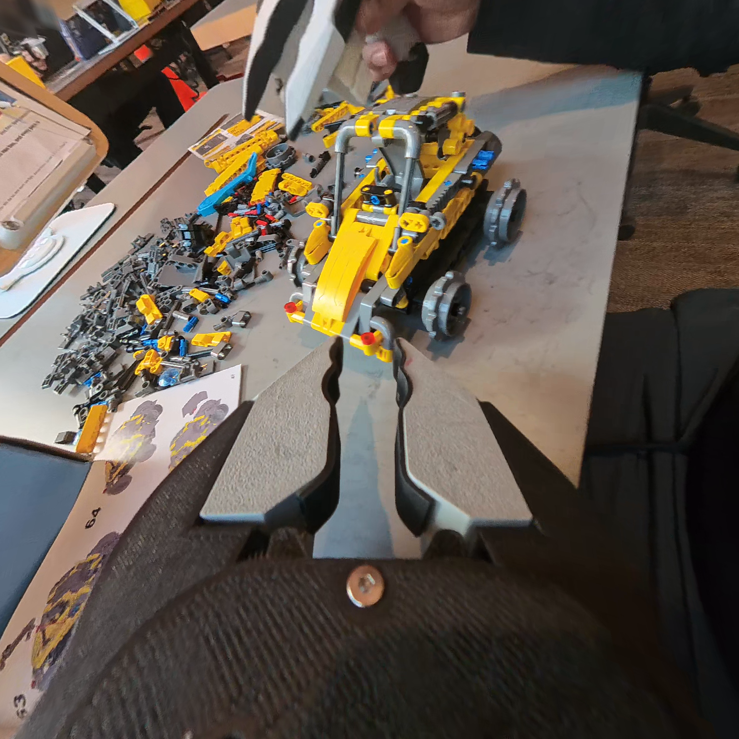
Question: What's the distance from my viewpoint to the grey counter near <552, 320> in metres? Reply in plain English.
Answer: The camera is 0.177m from the grey counter near <552, 320>.

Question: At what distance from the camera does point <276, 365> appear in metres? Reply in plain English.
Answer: 0.224m.

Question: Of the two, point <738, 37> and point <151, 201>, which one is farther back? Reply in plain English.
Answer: The farther one is point <151, 201>.

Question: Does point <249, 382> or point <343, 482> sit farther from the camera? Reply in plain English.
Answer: My answer is point <249, 382>.

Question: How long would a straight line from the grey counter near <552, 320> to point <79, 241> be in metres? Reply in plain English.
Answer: Estimated: 0.608m.

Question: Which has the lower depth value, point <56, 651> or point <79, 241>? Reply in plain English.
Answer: Pretty sure it's point <56, 651>.

